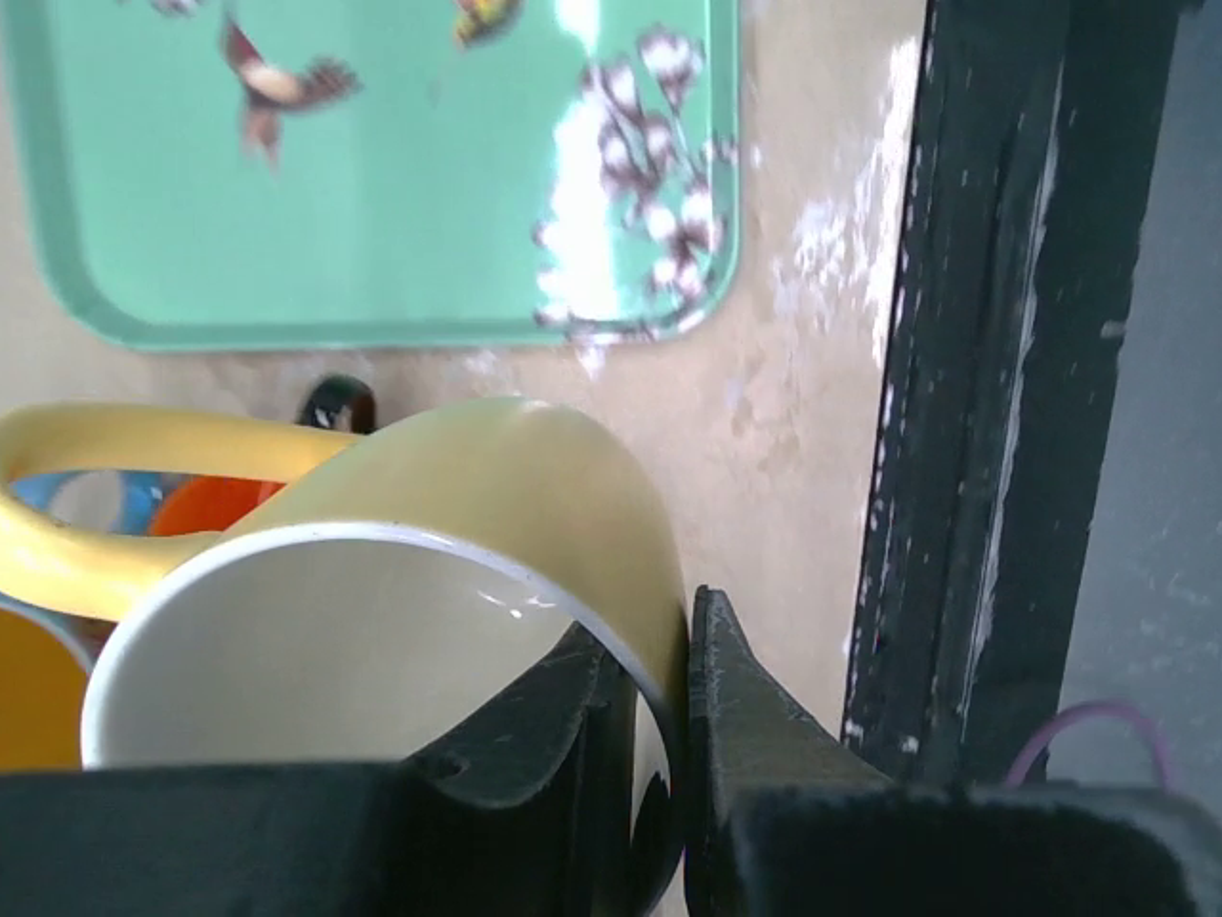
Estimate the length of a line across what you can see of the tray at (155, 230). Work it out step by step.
Physical span ≈ 31.2 cm
Edges: (23, 175), (739, 175)
Span in pixels = 739 − 23 = 716 px
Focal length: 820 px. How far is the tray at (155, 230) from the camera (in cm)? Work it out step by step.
Depth = focal length × physical span ÷ span in pixels = 820 × 31.2 ÷ 716 = 35.7 cm
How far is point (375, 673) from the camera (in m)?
0.16
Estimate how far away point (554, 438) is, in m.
0.14
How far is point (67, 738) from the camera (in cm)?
31.7
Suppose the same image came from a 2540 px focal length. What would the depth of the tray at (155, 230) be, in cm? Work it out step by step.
Depth = focal length × physical span ÷ span in pixels = 2540 × 31.2 ÷ 716 = 110.7 cm
